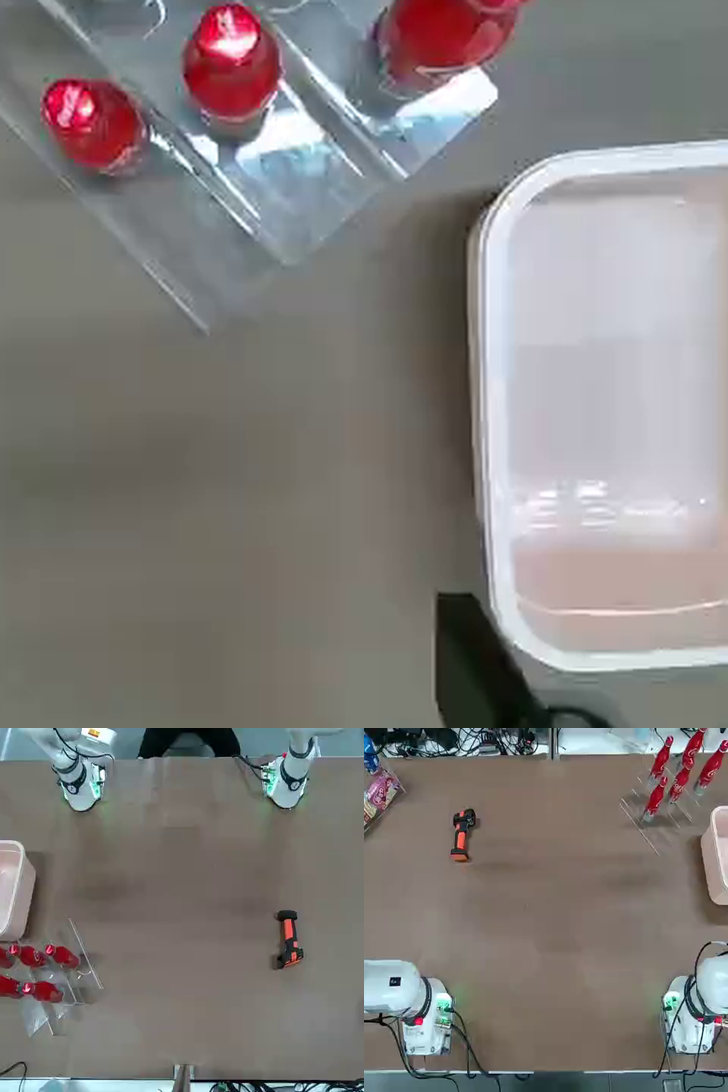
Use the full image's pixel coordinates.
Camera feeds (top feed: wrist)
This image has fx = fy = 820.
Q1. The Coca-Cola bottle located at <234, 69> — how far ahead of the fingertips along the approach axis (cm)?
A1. 21.8 centimeters

